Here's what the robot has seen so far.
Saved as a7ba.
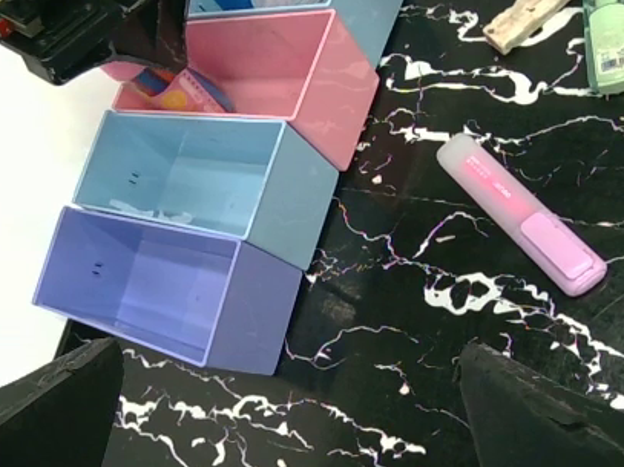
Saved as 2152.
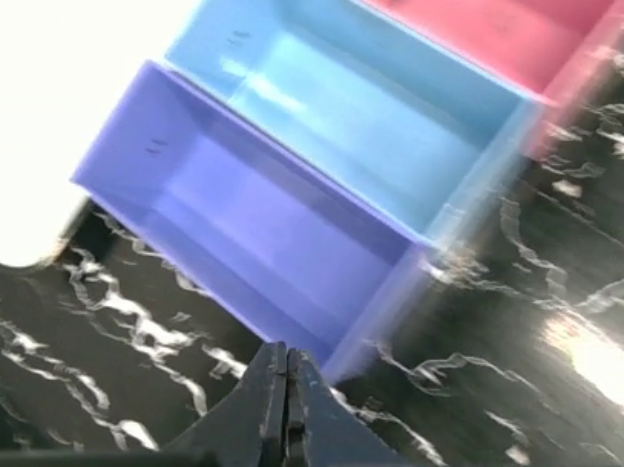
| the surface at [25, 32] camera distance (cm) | 33.5 |
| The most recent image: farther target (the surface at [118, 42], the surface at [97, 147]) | surface at [118, 42] |
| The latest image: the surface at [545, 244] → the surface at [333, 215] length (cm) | 11.1 |
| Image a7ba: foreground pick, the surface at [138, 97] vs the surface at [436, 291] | surface at [436, 291] |
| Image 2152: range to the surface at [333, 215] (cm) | 33.4 |
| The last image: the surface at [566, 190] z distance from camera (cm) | 30.9 |
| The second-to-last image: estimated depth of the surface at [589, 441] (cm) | 8.6 |
